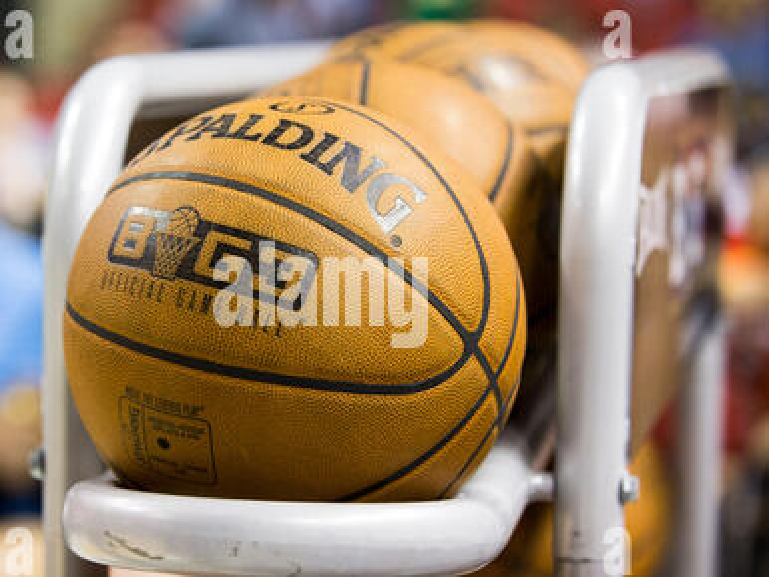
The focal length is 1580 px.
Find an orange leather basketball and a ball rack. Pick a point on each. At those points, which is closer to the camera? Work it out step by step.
Orange leather basketball: at (287, 357), depth: about 79.9 cm
Ball rack: at (503, 472), depth: about 88.9 cm
Depths: 79.9 < 88.9
Closer: orange leather basketball
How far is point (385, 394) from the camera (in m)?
0.813
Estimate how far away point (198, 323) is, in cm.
80.1
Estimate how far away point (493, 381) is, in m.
0.849
